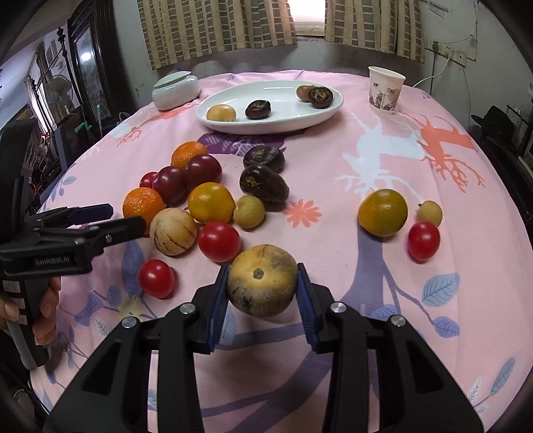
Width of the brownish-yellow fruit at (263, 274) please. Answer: Best guess: 1.4 inches.
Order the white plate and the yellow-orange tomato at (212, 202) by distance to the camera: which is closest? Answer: The yellow-orange tomato is the nearer one.
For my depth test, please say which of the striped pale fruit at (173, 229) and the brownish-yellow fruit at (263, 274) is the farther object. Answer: The striped pale fruit, it's more distant.
